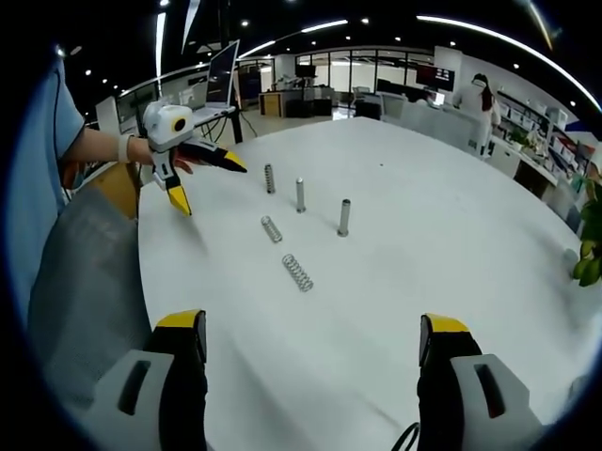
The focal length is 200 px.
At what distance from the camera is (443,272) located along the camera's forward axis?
0.761 ft

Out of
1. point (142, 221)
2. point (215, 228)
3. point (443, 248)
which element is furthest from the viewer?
point (142, 221)

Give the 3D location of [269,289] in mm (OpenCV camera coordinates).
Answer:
(-47, 71, 228)

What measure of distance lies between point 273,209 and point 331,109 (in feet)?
16.339

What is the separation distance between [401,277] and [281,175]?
0.338 metres

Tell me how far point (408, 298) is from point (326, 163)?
383mm

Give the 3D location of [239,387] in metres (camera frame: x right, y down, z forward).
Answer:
(-0.067, 0.152, 0.140)

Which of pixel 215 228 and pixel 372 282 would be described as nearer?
pixel 372 282

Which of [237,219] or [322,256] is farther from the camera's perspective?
[237,219]

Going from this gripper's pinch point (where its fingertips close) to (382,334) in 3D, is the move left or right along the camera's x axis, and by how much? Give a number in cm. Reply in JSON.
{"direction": "right", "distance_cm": 7.4}

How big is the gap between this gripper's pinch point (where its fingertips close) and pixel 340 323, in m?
0.084

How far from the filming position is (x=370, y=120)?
971 millimetres

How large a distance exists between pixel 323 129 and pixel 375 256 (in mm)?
696

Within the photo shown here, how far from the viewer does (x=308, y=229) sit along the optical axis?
30.5cm

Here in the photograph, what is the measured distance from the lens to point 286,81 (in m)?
4.213

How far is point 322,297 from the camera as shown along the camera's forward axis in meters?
0.219

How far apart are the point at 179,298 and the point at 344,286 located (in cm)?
21.6

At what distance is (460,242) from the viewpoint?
0.273m

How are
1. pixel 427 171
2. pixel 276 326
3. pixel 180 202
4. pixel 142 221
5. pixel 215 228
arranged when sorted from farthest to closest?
pixel 427 171
pixel 142 221
pixel 215 228
pixel 180 202
pixel 276 326

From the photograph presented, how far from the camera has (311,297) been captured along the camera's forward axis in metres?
0.220

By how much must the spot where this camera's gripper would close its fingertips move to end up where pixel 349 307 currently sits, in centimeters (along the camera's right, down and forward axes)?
(4.1, 2.5, 8.3)

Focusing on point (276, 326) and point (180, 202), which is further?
point (180, 202)

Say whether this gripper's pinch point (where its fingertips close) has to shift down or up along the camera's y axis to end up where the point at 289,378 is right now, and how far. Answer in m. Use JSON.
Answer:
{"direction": "down", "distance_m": 0.079}

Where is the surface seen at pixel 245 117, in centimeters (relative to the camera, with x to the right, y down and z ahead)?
(-160.1, -286.3, 432.0)

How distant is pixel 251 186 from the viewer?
41.4 centimetres

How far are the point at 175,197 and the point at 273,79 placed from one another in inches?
237.40

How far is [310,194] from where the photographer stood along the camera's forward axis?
1.253ft
